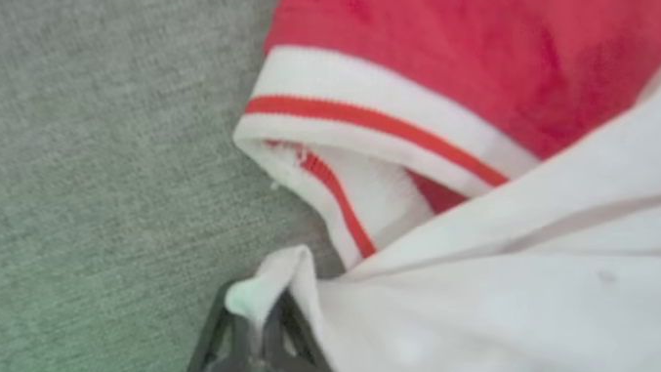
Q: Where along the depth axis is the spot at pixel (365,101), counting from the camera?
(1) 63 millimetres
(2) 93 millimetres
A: 2
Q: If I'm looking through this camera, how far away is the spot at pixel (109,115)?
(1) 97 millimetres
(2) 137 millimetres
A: 1
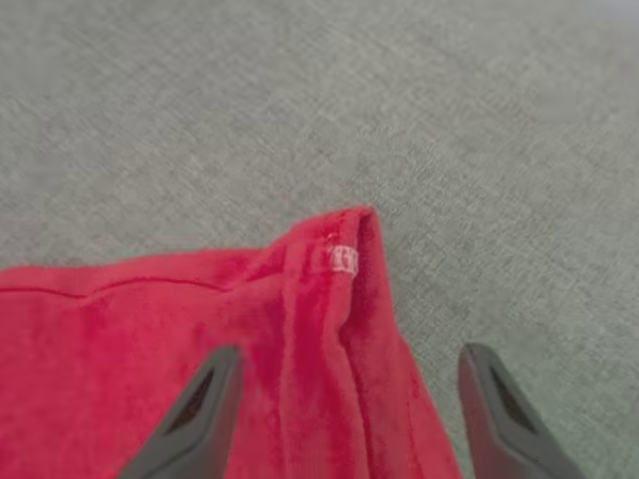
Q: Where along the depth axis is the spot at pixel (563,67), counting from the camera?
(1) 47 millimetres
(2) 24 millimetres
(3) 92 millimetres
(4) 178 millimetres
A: 4
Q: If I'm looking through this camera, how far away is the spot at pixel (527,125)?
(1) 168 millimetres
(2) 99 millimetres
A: 1
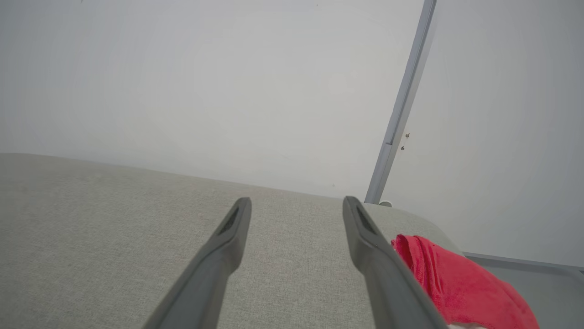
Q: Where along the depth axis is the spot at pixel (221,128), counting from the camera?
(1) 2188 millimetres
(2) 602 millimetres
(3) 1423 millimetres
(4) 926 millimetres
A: 2
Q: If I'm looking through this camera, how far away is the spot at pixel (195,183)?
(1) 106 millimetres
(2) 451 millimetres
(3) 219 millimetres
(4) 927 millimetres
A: 2
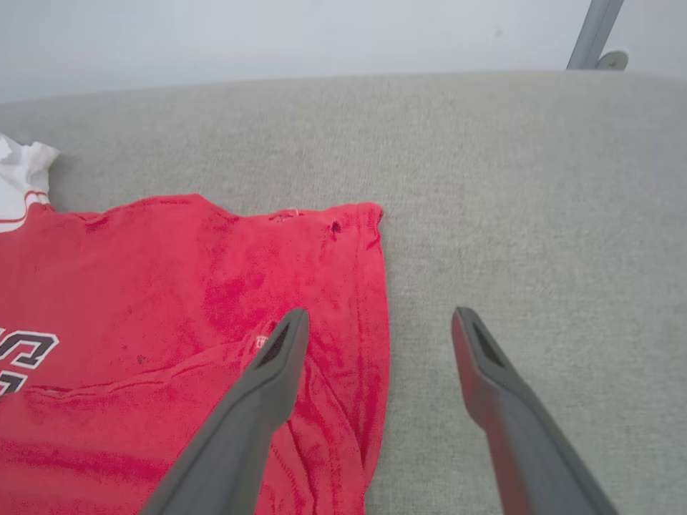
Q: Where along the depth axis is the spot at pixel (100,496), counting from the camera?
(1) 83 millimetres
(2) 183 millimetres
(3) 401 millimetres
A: 2
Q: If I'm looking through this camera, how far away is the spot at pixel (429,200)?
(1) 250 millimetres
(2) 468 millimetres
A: 1
